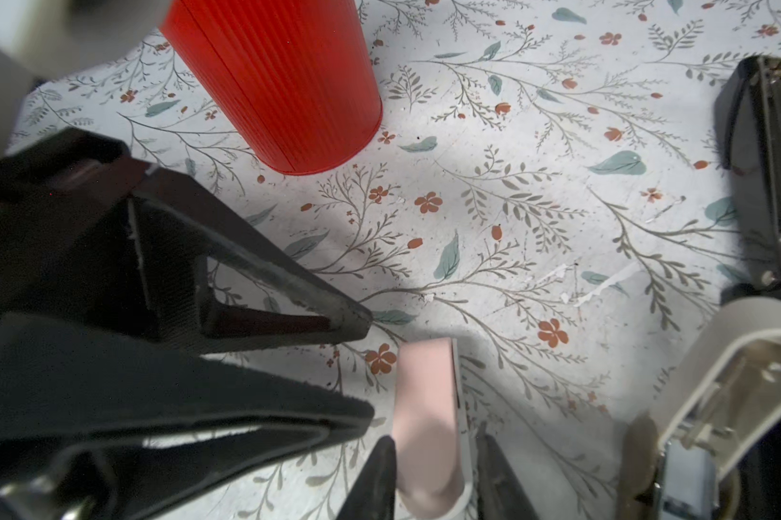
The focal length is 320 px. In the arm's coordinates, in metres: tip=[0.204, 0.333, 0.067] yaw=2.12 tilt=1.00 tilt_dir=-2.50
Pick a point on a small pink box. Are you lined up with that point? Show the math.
Small pink box: pixel (424, 403)
Spot straight below the gripper: (437, 454)
Offset right in the picture ≈ -0.004 m
Offset up in the picture ≈ 0.016 m
Picture right, in the arm's axes = (cos(yaw), sin(yaw)) = (cos(2.12), sin(2.12)) = (-0.522, 0.853)
Picture up, in the arm's axes = (-sin(yaw), cos(yaw)) = (-0.853, -0.522)
Move = offset right * picture right + offset up * picture up = -0.004 * (-0.522, 0.853) + 0.016 * (-0.853, -0.522) = (-0.012, -0.012) m
Goal = tip + move = (0.204, 0.333) + (-0.012, -0.012) = (0.192, 0.321) m
Distance to move = sqrt((-0.012)^2 + (-0.012)^2) = 0.017 m
Lined up (within 0.02 m)? 0.017 < 0.02, so yes
